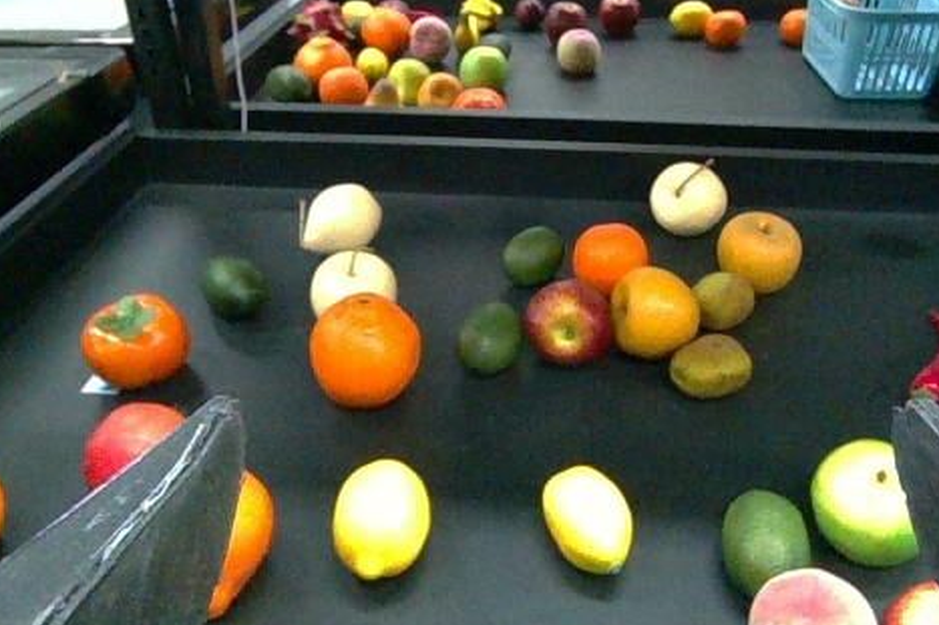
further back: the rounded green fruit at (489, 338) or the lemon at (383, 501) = the rounded green fruit
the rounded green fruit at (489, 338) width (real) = 5.6 cm
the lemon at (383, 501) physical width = 6.8 cm
